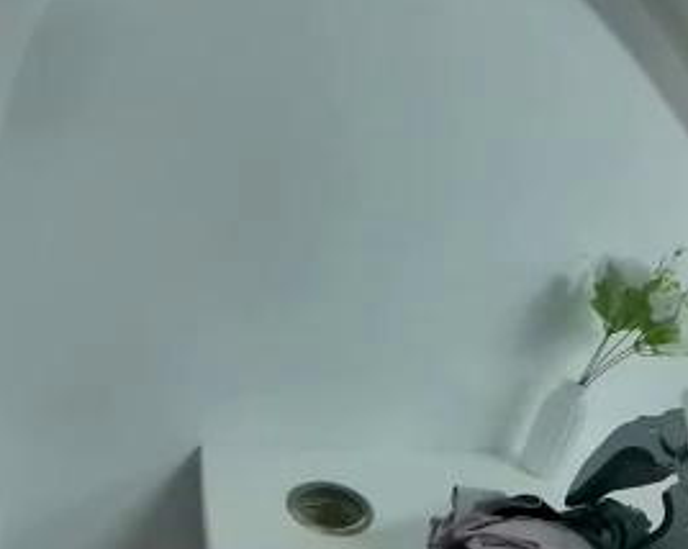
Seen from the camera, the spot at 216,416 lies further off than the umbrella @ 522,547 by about 16.3 centimeters.
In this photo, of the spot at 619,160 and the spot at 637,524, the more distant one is the spot at 619,160.
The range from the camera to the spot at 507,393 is 42.5 centimeters.
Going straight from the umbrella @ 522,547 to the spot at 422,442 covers 23.9 centimeters.
